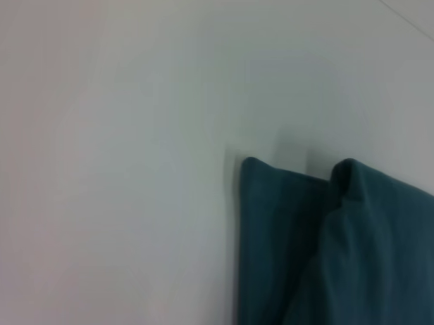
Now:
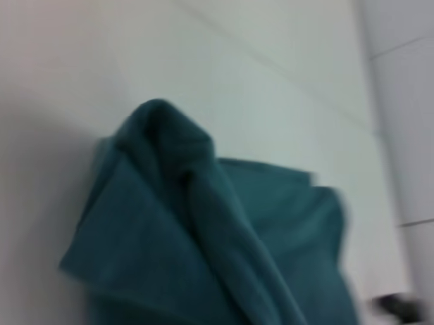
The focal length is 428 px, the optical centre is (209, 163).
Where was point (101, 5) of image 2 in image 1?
[387, 55]
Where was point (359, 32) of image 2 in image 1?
out of view
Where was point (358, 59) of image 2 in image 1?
out of view
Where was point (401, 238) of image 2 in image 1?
out of view
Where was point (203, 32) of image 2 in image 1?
out of view
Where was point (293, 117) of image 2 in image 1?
out of view
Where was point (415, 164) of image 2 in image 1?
out of view
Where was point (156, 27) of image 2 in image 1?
out of view
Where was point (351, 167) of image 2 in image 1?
out of view
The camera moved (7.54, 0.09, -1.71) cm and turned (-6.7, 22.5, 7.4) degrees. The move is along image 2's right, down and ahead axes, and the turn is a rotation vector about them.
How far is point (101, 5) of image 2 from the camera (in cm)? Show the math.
In image 1: (387, 55)
Lens distortion: small
With the camera's turn undone = (387, 55) rotated by (6.7, -22.5, -7.4) degrees = (195, -1)
Disparity in x = 195 - 101 = 94 px
Pixels from centre = 195 - 209 = -14 px
Depth = (focal length * move right - pixels from centre * move ahead) / disparity = (428 * 7.54 - (-14) * (-1.71)) / 94 = (3227.12 - 23.94) / 94 = 3203.18 / 94 = 34.1 cm
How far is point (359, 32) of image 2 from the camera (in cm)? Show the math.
In image 1: out of view, so can't triangulate
Estimated depth ≈ 98.3 cm
